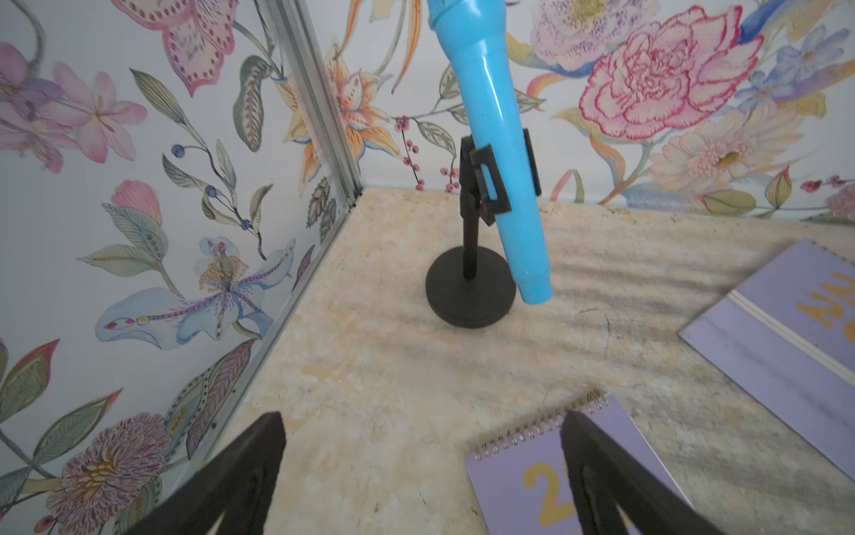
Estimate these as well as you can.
The Euclidean distance from the gripper fingertips to the lavender calendar located at column 518, row 471 is 20.2 cm.
